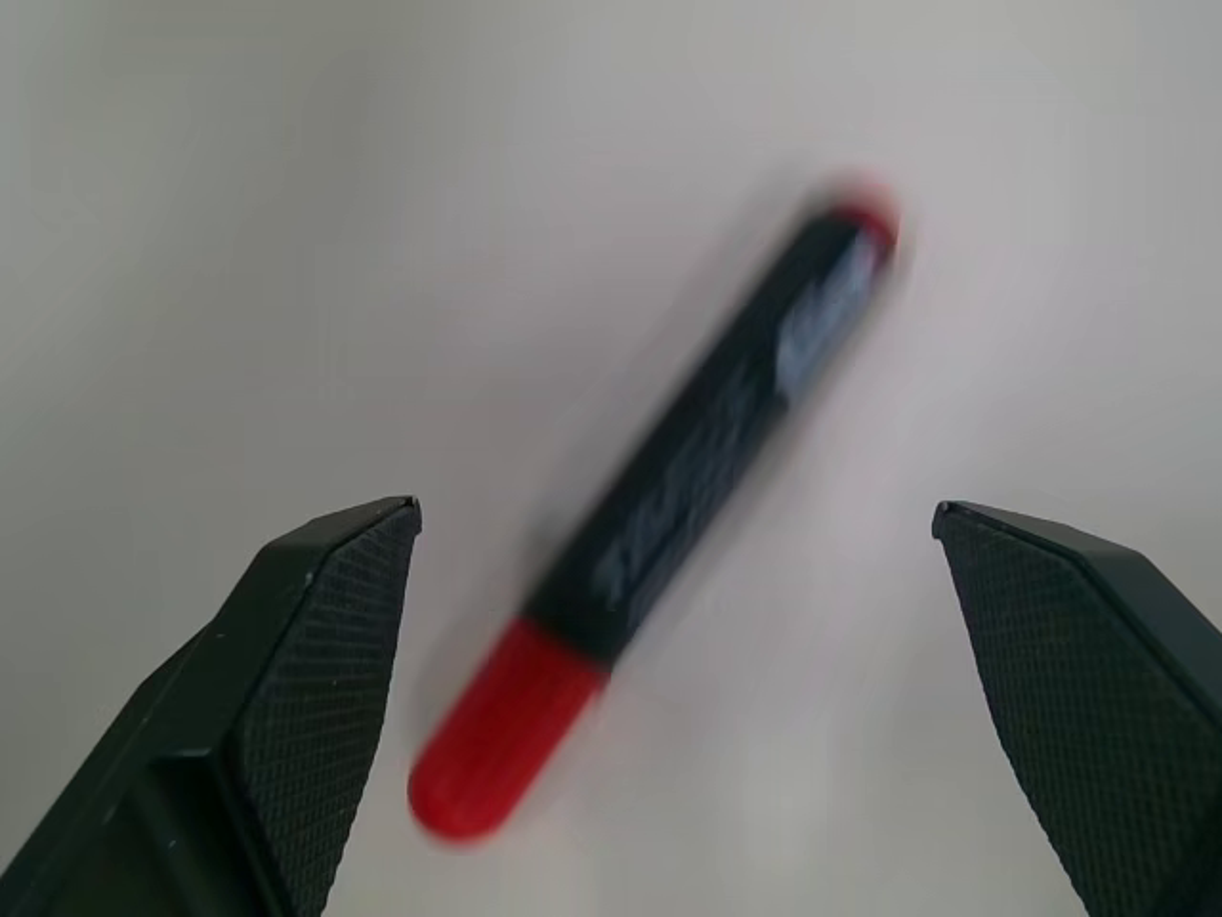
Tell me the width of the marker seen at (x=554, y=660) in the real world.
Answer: 17 mm
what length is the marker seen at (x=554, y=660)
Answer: 133 mm
